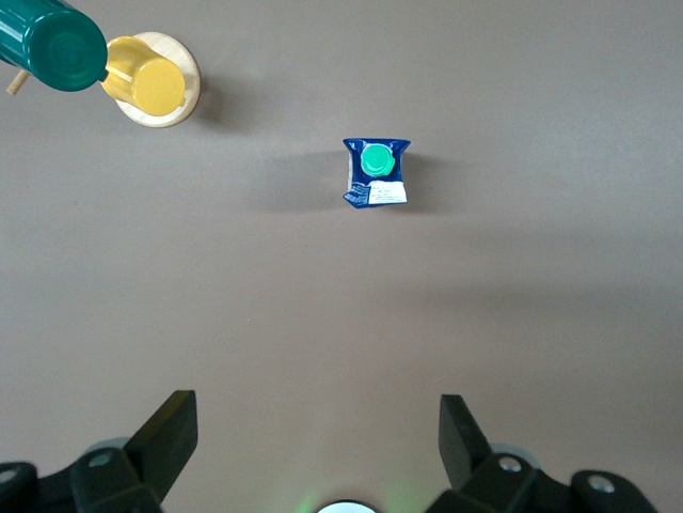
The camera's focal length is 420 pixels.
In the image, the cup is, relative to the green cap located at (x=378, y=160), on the left.
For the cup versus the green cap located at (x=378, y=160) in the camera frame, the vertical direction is up.
